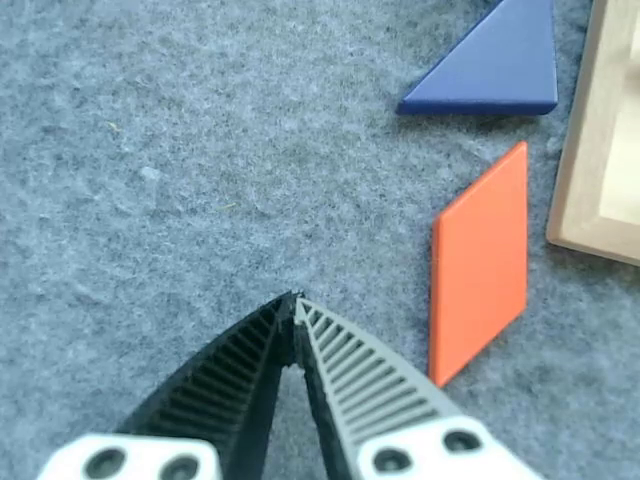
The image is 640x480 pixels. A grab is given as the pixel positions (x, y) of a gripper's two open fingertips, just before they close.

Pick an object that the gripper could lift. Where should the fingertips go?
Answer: [[406, 207], [550, 307]]

